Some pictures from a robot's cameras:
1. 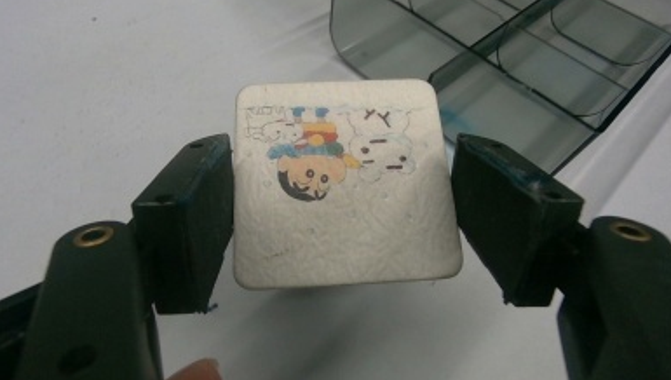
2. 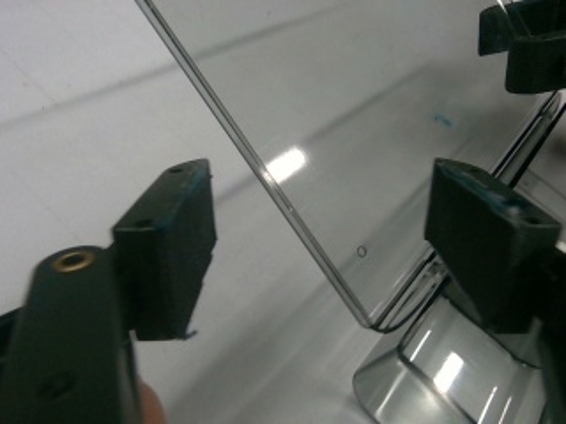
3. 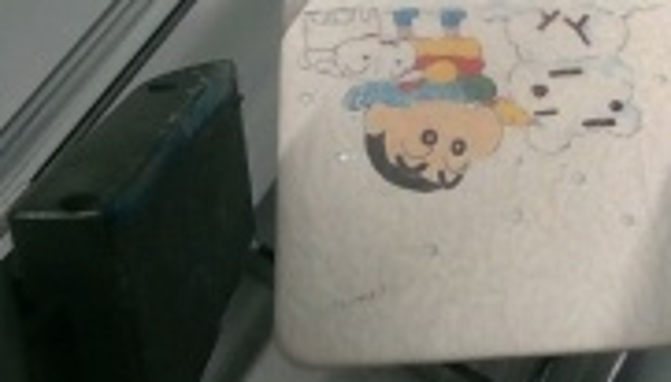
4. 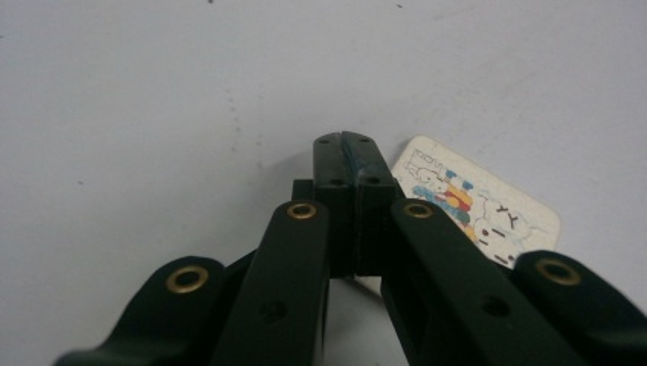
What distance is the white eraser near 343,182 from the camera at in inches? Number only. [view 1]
3.9
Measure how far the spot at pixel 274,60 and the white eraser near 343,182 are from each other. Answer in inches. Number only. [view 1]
4.6
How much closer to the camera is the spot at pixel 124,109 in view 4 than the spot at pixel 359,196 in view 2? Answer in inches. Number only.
2.6
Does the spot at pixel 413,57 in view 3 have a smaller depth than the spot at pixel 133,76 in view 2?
yes
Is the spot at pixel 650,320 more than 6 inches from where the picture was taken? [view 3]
no
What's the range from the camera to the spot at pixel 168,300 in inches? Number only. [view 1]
2.9
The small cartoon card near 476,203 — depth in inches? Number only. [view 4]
4.6
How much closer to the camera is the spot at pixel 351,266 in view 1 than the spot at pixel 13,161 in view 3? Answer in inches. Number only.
2.3
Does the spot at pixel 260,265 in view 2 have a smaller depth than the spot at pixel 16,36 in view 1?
yes
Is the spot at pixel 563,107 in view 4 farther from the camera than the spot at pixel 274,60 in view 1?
no
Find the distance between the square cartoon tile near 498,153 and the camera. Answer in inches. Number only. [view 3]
3.8
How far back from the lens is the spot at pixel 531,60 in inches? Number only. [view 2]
6.9
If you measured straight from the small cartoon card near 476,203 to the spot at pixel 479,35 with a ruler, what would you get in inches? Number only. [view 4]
3.5
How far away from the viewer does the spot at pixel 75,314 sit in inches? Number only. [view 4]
3.4
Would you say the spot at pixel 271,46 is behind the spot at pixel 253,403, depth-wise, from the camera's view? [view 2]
yes
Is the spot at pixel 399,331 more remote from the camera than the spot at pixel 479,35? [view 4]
no
